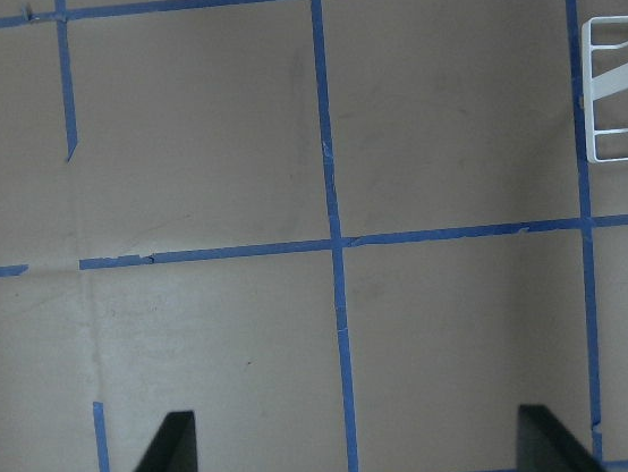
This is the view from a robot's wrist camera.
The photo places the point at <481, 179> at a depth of 499 mm.
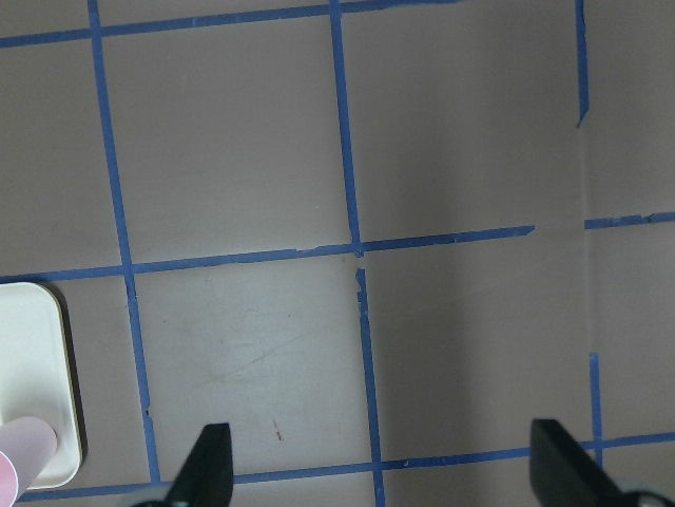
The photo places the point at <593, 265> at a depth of 514 mm.
